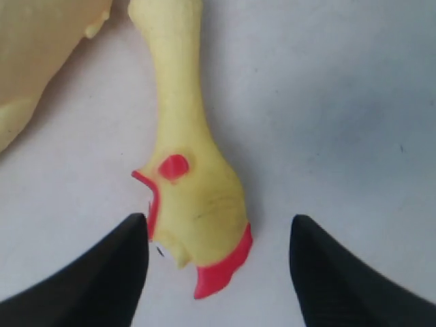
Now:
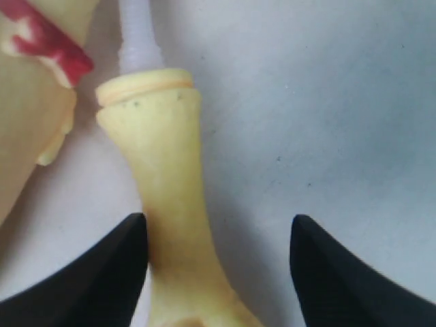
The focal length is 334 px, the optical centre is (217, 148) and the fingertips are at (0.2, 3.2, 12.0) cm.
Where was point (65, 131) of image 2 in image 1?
[105, 17]
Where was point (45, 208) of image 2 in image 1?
[79, 83]
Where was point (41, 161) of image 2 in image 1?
[87, 34]
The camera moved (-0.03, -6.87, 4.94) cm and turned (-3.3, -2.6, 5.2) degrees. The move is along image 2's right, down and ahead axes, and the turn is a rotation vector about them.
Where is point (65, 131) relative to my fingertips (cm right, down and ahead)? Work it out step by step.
Same point in image 1: (105, 17)
Lens distortion: small
Without the rotation = (105, 17) rotated by (3.3, 2.6, -5.2) degrees = (107, 7)
Parallax in y = 7 − 131 = -124 px
Pixels from centre = 7 − 148 = -141 px
Depth = (focal length × move down − pixels from centre × move ahead) ÷ parallax = (334 × (-6.87) − (-141) × 4.94) ÷ (-124) = (-2294.58 − (-696.54)) ÷ (-124) = -1598.04 ÷ (-124) = 12.9 cm
Right of the camera = (x − centre x) × depth ÷ focal length = (65 − 217) × 12.9 ÷ 334 = -5.9 cm
Down from the camera = (y − centre y) × depth ÷ focal length = (131 − 148) × 12.9 ÷ 334 = -0.7 cm
From the fingertips = (right, down, depth) − fingertips = (-5.9, -0.7, 12.9) − (0.2, 3.2, 12.0) = (-6.1, -3.9, 0.9) cm
If I closed now, would that point be between the fingertips? no
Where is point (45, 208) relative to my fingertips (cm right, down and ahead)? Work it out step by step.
Same point in image 1: (79, 83)
Lens distortion: small
Without the rotation = (79, 83) rotated by (3.3, 2.6, -5.2) degrees = (89, 76)
Parallax in y = 76 − 208 = -132 px
Pixels from centre = 76 − 148 = -72 px
Depth = (focal length × move down − pixels from centre × move ahead) ÷ parallax = (334 × (-6.87) − (-72) × 4.94) ÷ (-132) = (-2294.58 − (-355.68)) ÷ (-132) = -1938.9 ÷ (-132) = 14.7 cm
Right of the camera = (x − centre x) × depth ÷ focal length = (45 − 217) × 14.7 ÷ 334 = -7.6 cm
Down from the camera = (y − centre y) × depth ÷ focal length = (208 − 148) × 14.7 ÷ 334 = 2.6 cm
From the fingertips = (right, down, depth) − fingertips = (-7.6, 2.6, 14.7) − (0.2, 3.2, 12.0) = (-7.8, -0.6, 2.7) cm
If I closed now, would that point be between the fingertips? no
